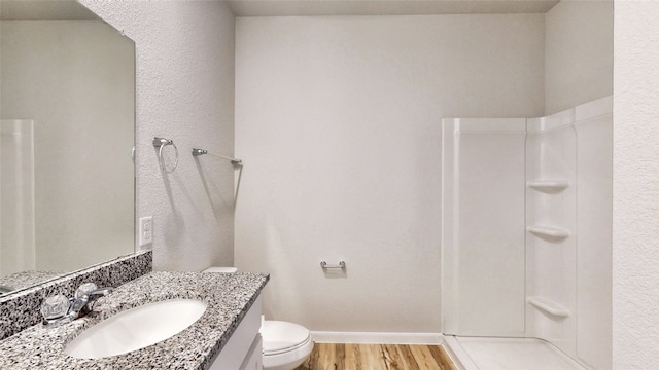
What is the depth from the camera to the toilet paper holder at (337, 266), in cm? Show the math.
Edges: (320, 265), (346, 265)
True size across the line of sight ≈ 19.6 cm
Apparent size = 346 − 320 = 26 px
Focal length ≈ 310 px
Depth = focal length × true size ÷ apparent size = 310 × 19.6 ÷ 26 = 233.7 cm
